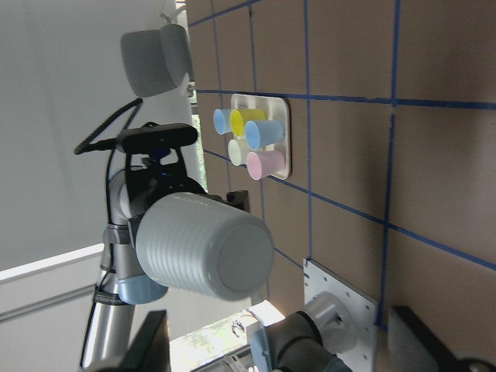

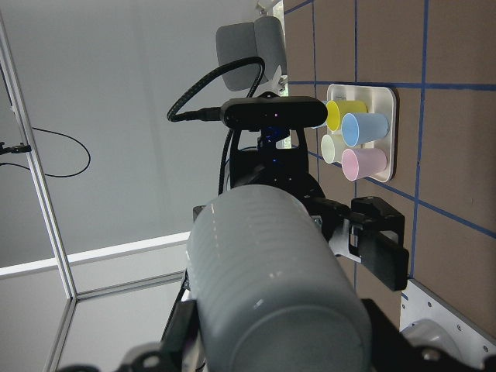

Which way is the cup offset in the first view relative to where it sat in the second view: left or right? left
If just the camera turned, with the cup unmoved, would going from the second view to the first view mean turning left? no
